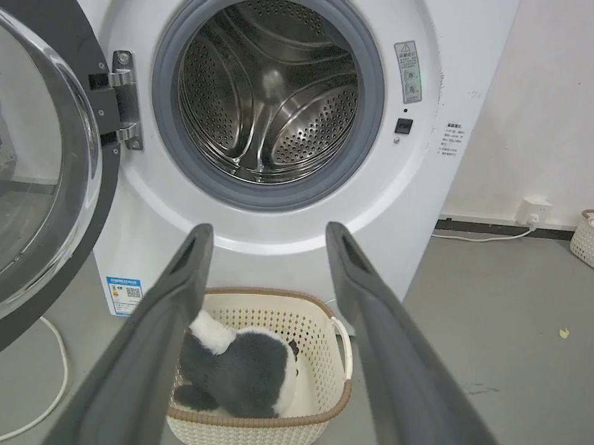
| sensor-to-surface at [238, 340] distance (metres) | 0.516 |
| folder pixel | Not visible. |
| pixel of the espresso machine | No espresso machine in this image. |
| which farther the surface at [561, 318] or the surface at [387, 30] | surface at [561, 318] |
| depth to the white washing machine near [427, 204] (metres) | 0.504 |
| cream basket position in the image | [338, 395] |
